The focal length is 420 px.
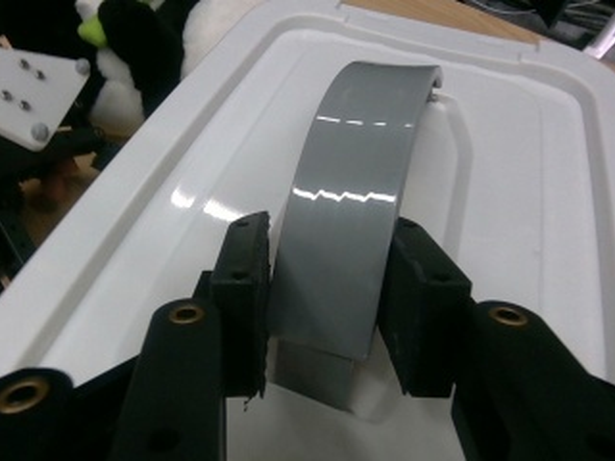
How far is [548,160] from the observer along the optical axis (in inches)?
6.36

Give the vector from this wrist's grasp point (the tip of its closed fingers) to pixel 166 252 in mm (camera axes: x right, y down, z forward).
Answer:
(-47, 1, 19)

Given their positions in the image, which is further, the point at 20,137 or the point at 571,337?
the point at 20,137

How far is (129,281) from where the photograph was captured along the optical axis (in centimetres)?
12.5

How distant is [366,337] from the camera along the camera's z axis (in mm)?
89

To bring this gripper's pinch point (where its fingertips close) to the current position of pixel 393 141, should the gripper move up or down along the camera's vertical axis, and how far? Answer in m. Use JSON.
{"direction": "up", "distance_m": 0.027}

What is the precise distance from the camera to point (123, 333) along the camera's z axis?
0.385ft

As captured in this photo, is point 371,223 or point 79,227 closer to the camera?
point 371,223

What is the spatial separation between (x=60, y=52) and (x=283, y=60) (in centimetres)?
17.8

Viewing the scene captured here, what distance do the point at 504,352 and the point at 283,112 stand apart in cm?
13.1

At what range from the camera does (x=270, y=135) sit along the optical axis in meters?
0.162

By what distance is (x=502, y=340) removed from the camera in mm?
65

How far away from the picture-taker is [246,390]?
7.7cm

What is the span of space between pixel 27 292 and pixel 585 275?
0.167 metres

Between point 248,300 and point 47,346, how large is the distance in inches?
3.01

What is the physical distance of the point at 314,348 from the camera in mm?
92

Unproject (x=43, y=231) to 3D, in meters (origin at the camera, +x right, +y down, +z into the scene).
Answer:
(-0.174, 0.001, 0.263)

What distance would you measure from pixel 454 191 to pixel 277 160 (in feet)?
0.212

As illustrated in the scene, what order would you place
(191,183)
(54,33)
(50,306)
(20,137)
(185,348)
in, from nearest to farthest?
(185,348), (50,306), (191,183), (20,137), (54,33)

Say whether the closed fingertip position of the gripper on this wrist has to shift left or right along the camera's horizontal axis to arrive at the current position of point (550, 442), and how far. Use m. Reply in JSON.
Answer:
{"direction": "right", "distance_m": 0.026}

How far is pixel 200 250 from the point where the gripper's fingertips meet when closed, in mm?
41

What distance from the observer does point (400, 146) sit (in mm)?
96

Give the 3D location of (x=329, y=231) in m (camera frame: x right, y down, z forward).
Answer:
(0.005, 0.000, 0.091)

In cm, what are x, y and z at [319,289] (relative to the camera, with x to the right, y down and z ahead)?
(0.3, 1.3, 9.1)

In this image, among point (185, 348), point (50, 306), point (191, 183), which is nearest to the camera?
point (185, 348)

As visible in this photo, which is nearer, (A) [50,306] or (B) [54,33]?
(A) [50,306]
